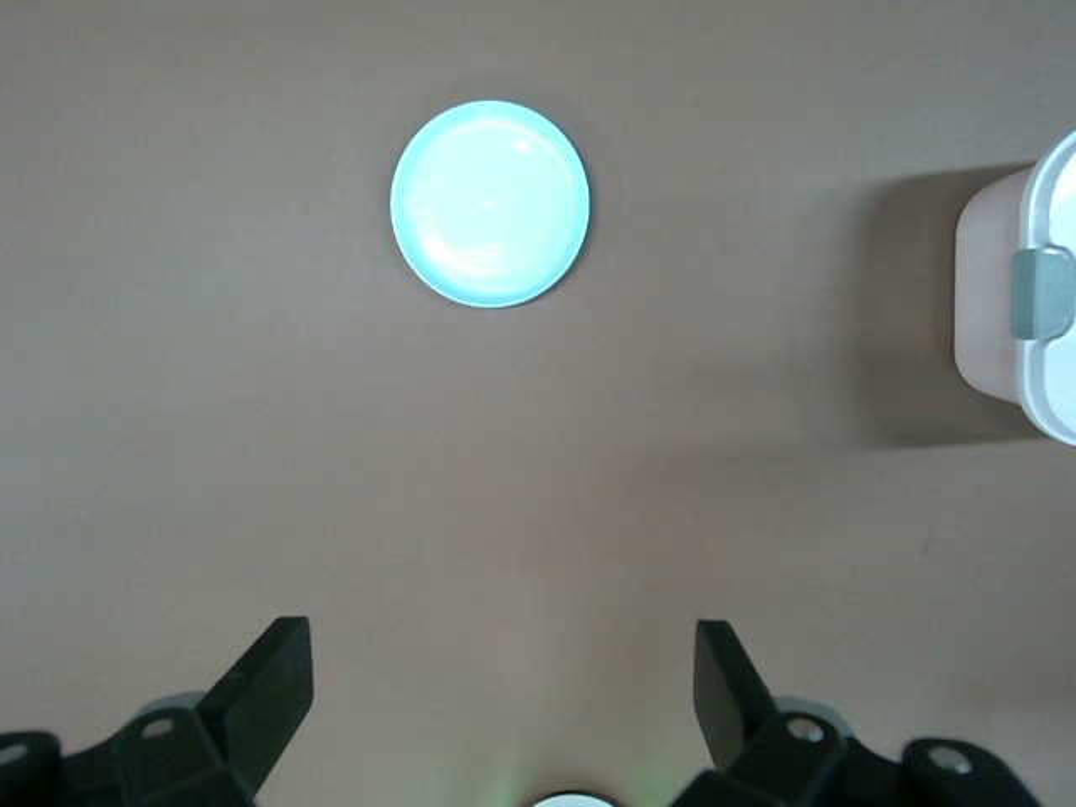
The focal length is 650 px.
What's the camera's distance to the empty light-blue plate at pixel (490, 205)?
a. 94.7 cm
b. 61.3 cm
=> b. 61.3 cm
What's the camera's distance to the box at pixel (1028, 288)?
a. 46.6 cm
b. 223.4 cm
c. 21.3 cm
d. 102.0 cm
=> a. 46.6 cm
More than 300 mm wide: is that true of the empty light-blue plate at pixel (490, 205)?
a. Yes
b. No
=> b. No
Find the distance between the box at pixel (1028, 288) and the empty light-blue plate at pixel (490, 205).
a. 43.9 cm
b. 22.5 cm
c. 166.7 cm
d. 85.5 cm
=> a. 43.9 cm
